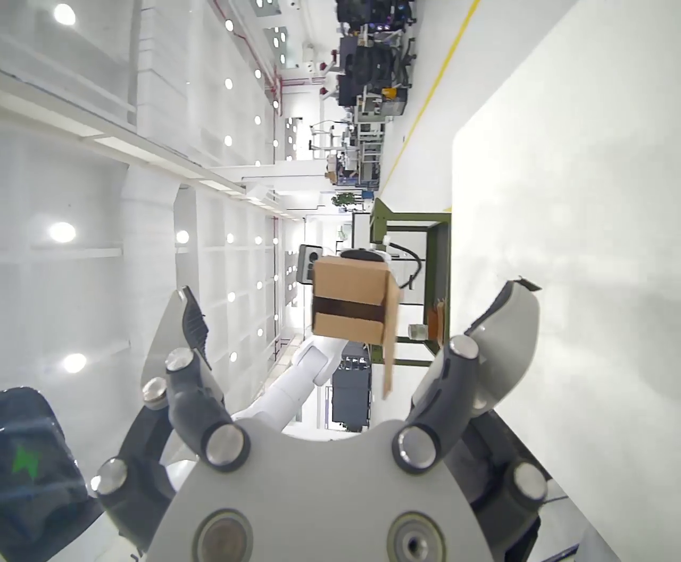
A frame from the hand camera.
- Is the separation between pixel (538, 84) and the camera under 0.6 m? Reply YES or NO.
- YES
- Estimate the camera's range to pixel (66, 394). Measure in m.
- Approximately 2.852 m
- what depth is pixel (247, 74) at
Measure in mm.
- Approximately 5760 mm
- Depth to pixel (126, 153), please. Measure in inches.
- Approximately 135.5 in
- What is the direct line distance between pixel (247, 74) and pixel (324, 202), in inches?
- Approximately 135.4 in
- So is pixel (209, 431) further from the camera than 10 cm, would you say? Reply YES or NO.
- NO
